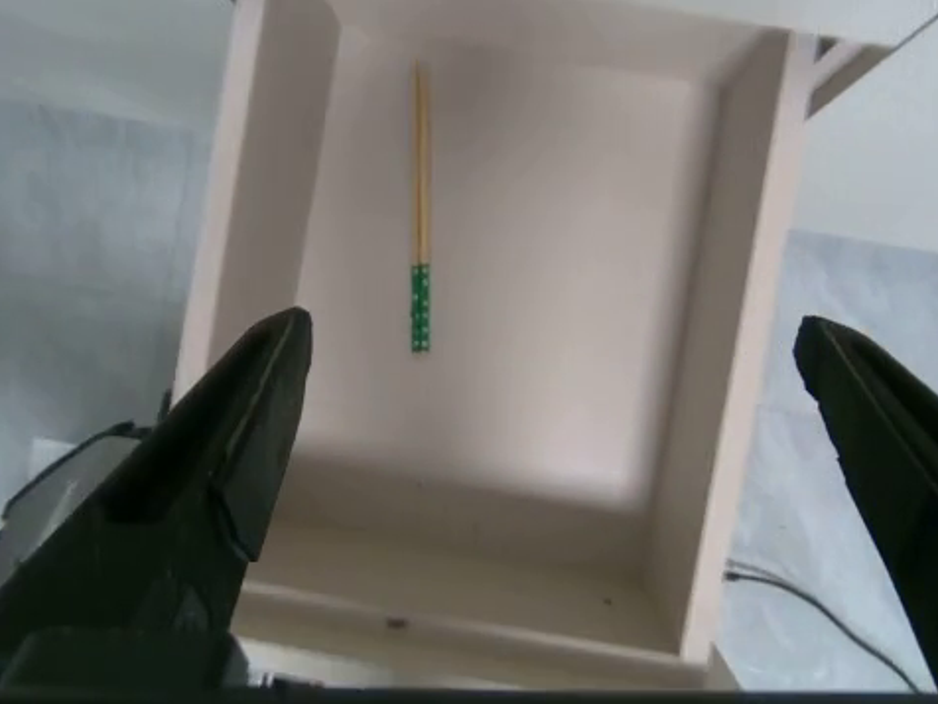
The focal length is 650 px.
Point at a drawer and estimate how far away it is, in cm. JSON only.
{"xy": [499, 545], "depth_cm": 53.6}
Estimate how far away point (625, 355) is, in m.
0.537
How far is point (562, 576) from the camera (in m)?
0.513
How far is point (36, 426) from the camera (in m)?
0.944
